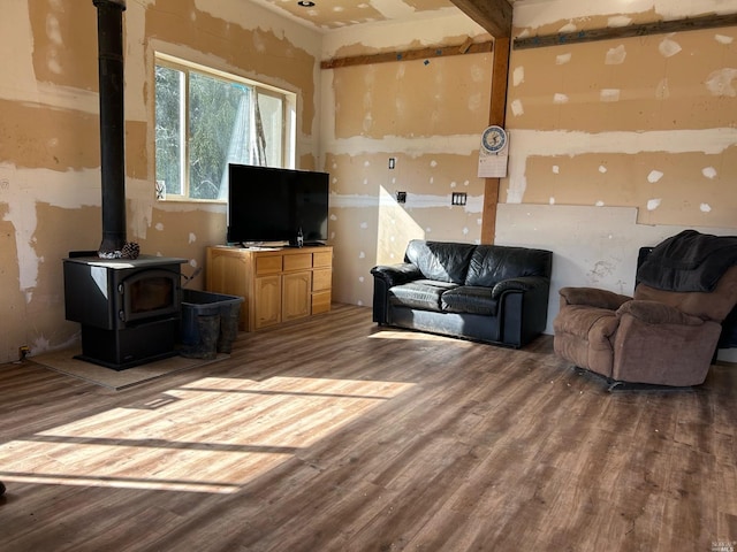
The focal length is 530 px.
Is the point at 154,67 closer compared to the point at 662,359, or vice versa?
the point at 662,359

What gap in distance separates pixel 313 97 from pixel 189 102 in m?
1.85

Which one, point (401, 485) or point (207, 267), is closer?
point (401, 485)

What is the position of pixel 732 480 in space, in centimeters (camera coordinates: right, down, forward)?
(172, 96, 247)

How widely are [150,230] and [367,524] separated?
3.53m

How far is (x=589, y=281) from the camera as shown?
5105 mm

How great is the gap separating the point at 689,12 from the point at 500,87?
1.68m

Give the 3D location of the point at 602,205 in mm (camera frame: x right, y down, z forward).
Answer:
(2221, -671, 4984)

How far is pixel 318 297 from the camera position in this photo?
582 cm

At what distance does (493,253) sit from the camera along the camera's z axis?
5.29m

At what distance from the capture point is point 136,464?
95.9 inches

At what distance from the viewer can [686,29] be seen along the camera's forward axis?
178 inches

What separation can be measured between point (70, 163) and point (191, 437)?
8.33ft

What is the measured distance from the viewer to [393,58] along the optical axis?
19.6 feet

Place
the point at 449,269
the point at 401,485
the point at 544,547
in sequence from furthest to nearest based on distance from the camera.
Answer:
the point at 449,269
the point at 401,485
the point at 544,547

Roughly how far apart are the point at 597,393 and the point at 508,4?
12.4 ft

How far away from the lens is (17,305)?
12.5 ft

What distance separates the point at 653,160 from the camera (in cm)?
474

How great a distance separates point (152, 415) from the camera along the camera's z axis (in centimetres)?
298

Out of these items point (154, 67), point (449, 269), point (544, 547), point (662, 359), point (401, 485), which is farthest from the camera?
point (449, 269)

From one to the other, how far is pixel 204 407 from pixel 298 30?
15.2ft

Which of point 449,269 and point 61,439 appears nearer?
point 61,439

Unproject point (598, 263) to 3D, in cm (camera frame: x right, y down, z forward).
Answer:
(220, -12, 504)
